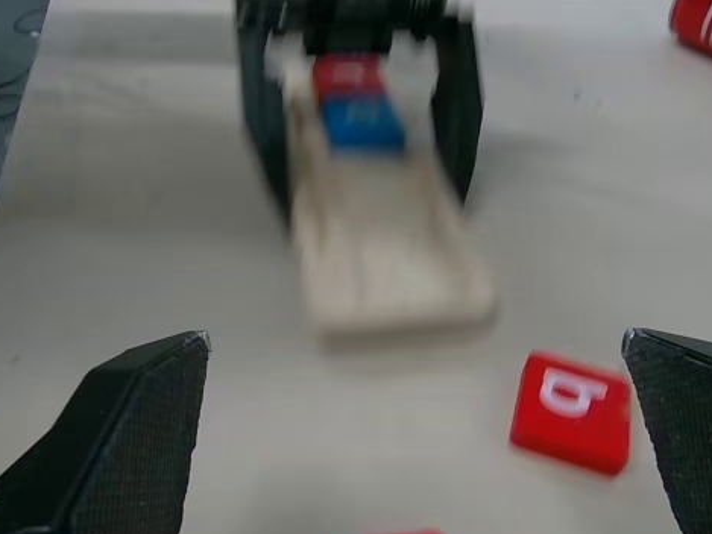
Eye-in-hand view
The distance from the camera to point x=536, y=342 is 7.5 inches.
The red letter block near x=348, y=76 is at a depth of 10.3 inches.
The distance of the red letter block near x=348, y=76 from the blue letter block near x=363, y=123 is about 1.3 inches.
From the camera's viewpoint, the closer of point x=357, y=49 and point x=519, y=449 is point x=519, y=449.
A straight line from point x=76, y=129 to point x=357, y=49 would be 5.1 inches long.
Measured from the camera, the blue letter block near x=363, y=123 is 9.5 inches away.
